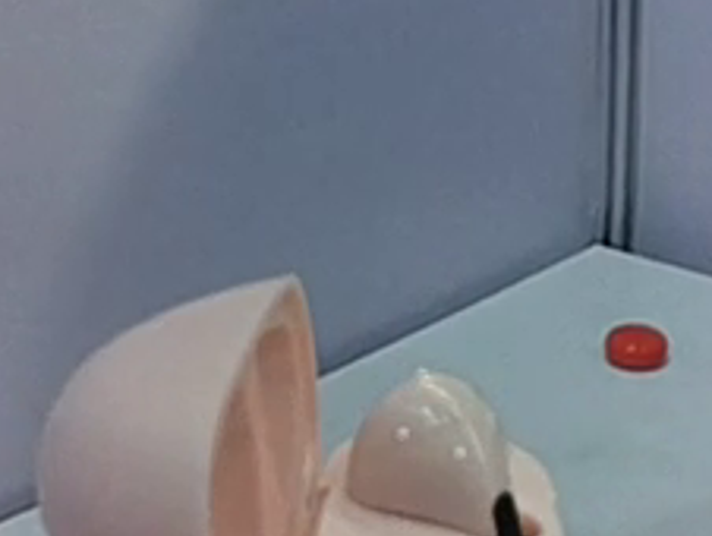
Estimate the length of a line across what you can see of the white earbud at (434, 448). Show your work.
True size ≈ 1.2 cm
Edge pixels: (359, 429), (506, 468)
Size in the image = √((506 - 359)² + (468 - 429)²) = 152 px
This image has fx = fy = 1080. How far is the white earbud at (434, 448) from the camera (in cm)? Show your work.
Distance from the camera = focal length × true size / size in the image = 1080 × 1.2 / 152 = 8.5 cm
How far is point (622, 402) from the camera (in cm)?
75.2
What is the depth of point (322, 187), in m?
0.779
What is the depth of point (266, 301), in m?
0.093
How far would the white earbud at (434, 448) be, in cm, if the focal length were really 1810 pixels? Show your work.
Distance from the camera = focal length × true size / size in the image = 1810 × 1.2 / 152 = 14.3 cm
